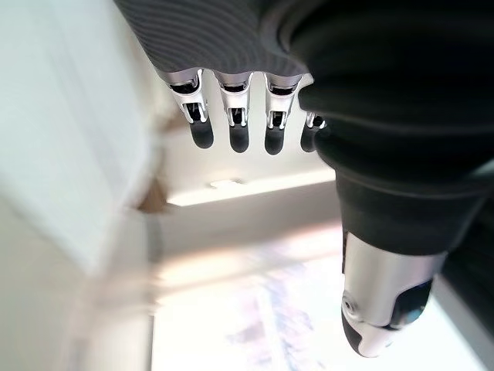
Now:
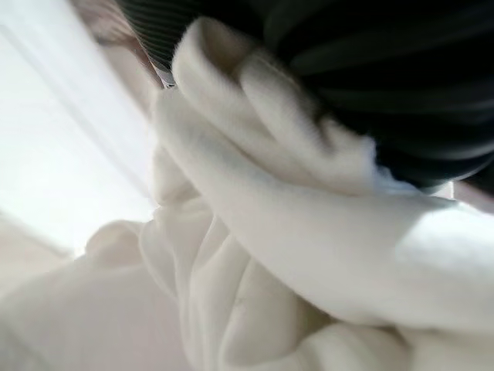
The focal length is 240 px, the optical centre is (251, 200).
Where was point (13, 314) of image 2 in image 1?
out of view
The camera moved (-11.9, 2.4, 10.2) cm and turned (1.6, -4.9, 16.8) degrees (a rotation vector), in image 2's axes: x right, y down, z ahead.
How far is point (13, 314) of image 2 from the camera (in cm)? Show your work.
In image 1: out of view, so can't triangulate
Depth by eye ≈ 15.3 cm
